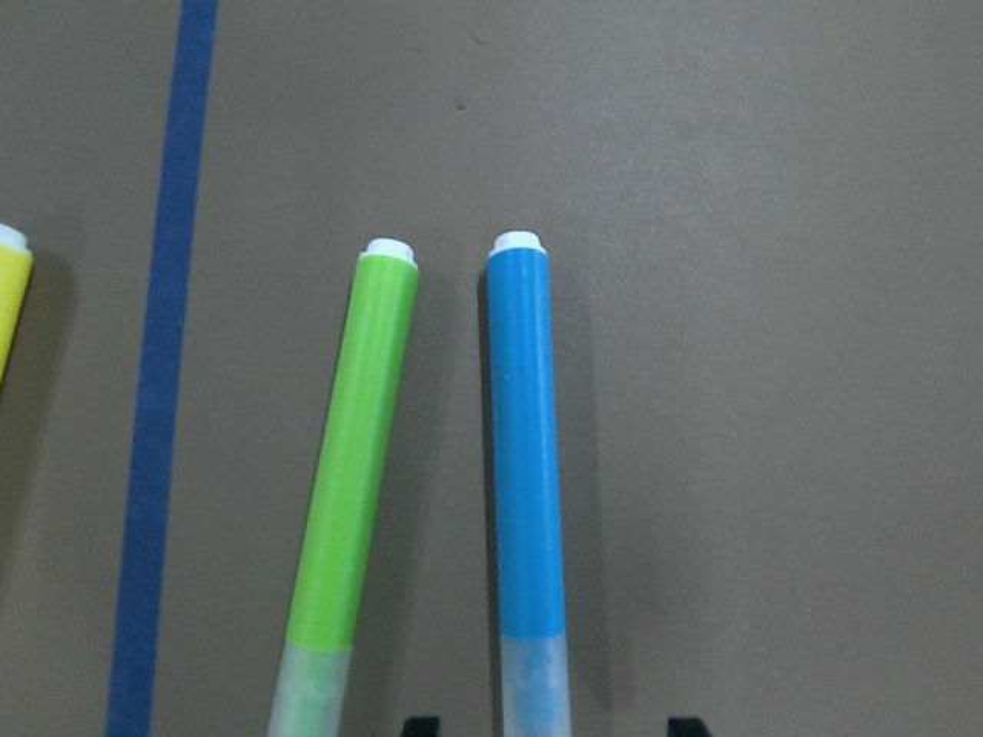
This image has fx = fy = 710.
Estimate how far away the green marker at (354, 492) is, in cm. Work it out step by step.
Physical size ~ 1.4 cm
Endpoints: (315, 485), (377, 496)
Size in the image = sqrt((377 - 315)**2 + (496 - 485)**2) = 63 px
Depth = focal length * physical size / size in the image = 710 * 1.4 / 63 = 15.8 cm
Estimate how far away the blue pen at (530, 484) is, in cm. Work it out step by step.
Physical size ~ 1.4 cm
Endpoints: (497, 486), (558, 483)
Size in the image = sqrt((558 - 497)**2 + (486 - 483)**2) = 61 px
Depth = focal length * physical size / size in the image = 710 * 1.4 / 61 = 16.3 cm
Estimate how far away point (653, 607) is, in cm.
17.2
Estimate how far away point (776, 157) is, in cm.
19.4
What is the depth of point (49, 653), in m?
0.164
